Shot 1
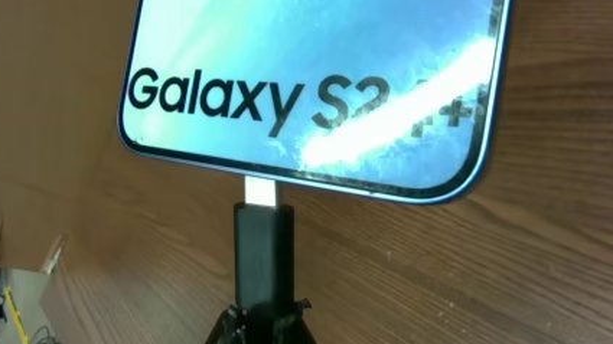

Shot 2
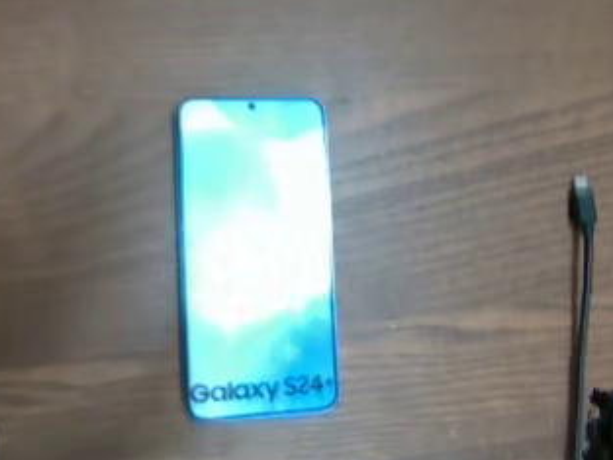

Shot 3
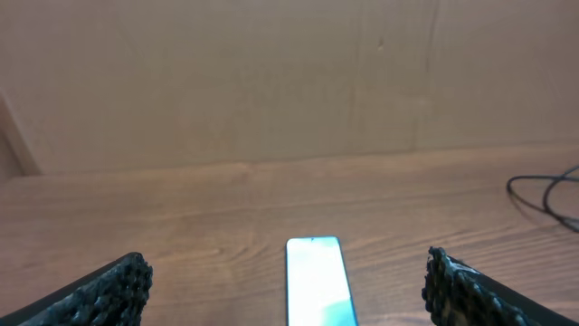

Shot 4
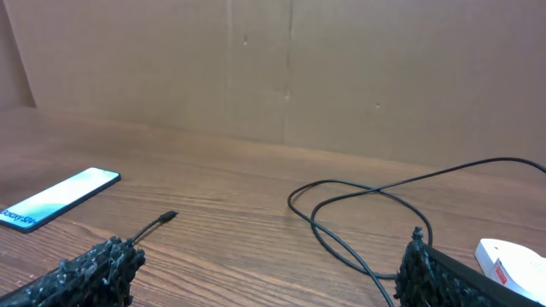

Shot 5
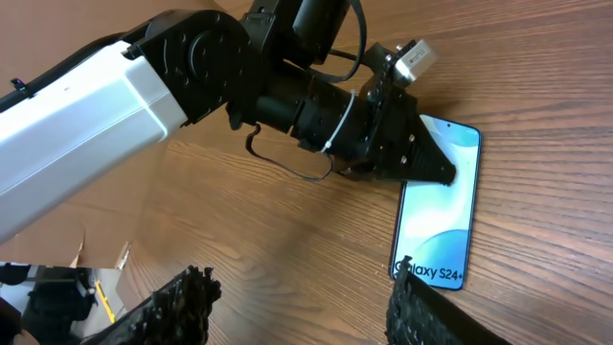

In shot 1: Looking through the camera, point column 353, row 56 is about 8.0 cm away.
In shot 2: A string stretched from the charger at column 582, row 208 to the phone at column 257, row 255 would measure 18.5 cm.
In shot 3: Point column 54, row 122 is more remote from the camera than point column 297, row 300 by 24.6 cm.
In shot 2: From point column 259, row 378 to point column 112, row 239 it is 9.9 cm.
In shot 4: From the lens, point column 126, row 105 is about 76.8 cm away.
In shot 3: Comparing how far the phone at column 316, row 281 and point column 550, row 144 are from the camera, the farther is point column 550, row 144.
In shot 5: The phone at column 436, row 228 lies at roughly 30.3 cm from the camera.
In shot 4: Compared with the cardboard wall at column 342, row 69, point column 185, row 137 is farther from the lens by 11.7 cm.
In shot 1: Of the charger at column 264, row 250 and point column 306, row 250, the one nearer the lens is the charger at column 264, row 250.
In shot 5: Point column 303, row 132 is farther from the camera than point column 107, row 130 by 6.8 cm.
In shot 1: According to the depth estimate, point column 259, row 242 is 8.8 cm from the camera.
